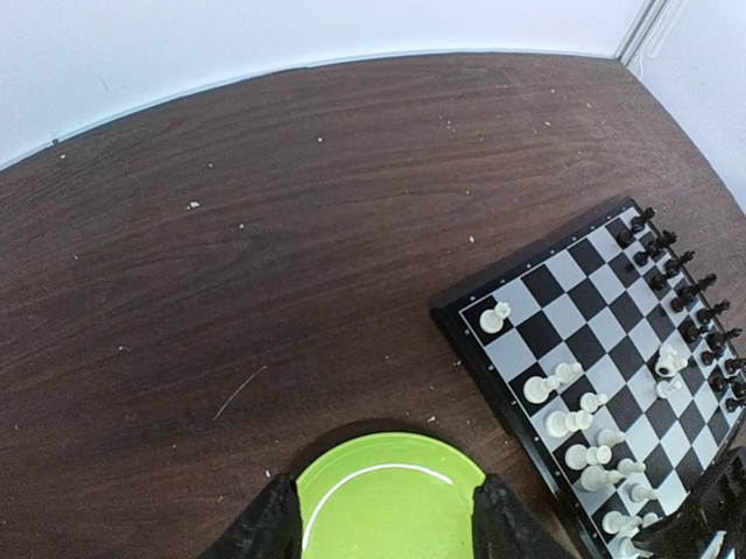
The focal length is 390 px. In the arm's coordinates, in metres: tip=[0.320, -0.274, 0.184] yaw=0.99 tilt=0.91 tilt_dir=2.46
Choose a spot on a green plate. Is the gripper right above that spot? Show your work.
Green plate: pixel (389, 495)
Spot straight below the gripper: (355, 483)
Gap right in the image: about 0.024 m
Gap up in the image: about -0.008 m
Image right, in the arm's axes = (cos(yaw), sin(yaw)) = (cos(0.99), sin(0.99)) = (0.549, 0.836)
Image up, in the arm's axes = (-sin(yaw), cos(yaw)) = (-0.836, 0.549)
Move = gap right * image right + gap up * image up = 0.024 * (0.549, 0.836) + (-0.008) * (-0.836, 0.549) = (0.020, 0.016) m
New position = tip + move = (0.320, -0.274) + (0.020, 0.016) = (0.340, -0.258) m
Length of the move = sqrt(0.020^2 + 0.016^2) = 0.026 m
Lined up (within 0.02 m)? 0.026 >= 0.02, so no
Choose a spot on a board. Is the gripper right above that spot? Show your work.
Board: pixel (586, 305)
Spot straight below the gripper: (355, 483)
Gap right in the image: about 0.192 m
Gap up in the image: about 0.134 m
Image right, in the arm's axes = (cos(yaw), sin(yaw)) = (cos(0.99), sin(0.99)) = (0.549, 0.836)
Image up, in the arm's axes = (-sin(yaw), cos(yaw)) = (-0.836, 0.549)
Move = gap right * image right + gap up * image up = 0.192 * (0.549, 0.836) + 0.134 * (-0.836, 0.549) = (-0.007, 0.234) m
New position = tip + move = (0.320, -0.274) + (-0.007, 0.234) = (0.313, -0.040) m
Length of the move = sqrt((-0.007)^2 + 0.234^2) = 0.234 m
Lined up (within 0.02 m)? 0.234 >= 0.02, so no
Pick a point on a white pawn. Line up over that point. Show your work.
White pawn: pixel (578, 457)
Spot straight below the gripper: (355, 483)
Gap right in the image: about 0.161 m
Gap up in the image: about 0.010 m
Image right, in the arm's axes = (cos(yaw), sin(yaw)) = (cos(0.99), sin(0.99)) = (0.549, 0.836)
Image up, in the arm's axes = (-sin(yaw), cos(yaw)) = (-0.836, 0.549)
Move = gap right * image right + gap up * image up = 0.161 * (0.549, 0.836) + 0.010 * (-0.836, 0.549) = (0.080, 0.140) m
New position = tip + move = (0.320, -0.274) + (0.080, 0.140) = (0.400, -0.134) m
Length of the move = sqrt(0.080^2 + 0.140^2) = 0.161 m
Lined up before moving (within 0.02 m)? 0.161 >= 0.02, so no
